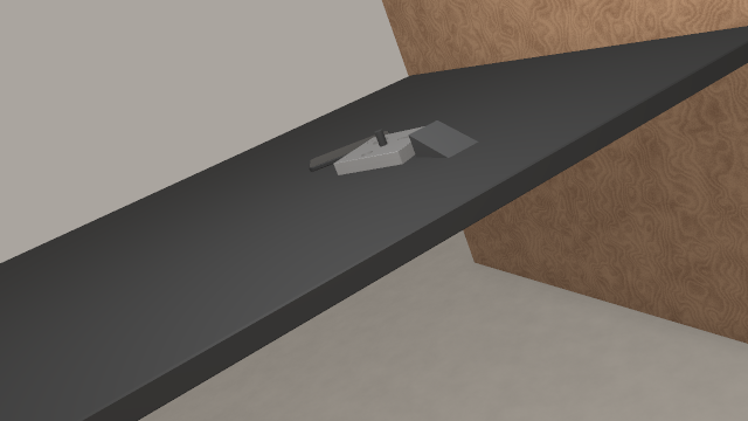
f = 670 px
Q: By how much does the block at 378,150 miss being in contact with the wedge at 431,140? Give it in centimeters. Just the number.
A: 1.1
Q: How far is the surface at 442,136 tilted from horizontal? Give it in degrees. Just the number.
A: 23
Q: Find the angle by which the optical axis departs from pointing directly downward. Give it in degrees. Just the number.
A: 73
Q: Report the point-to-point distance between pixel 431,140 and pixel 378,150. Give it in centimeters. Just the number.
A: 10.8
